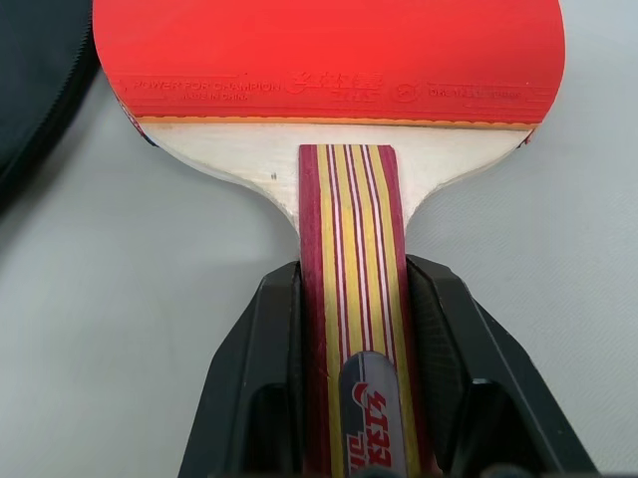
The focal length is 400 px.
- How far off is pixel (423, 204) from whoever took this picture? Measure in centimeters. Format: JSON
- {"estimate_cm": 12.3}
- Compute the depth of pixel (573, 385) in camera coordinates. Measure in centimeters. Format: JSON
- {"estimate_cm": 10.3}
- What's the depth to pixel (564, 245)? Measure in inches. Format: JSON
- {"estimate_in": 4.7}
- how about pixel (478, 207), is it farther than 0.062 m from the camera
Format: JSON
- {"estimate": true}
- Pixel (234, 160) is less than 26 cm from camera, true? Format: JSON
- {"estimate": true}
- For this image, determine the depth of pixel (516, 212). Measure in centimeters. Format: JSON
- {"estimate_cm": 12.3}
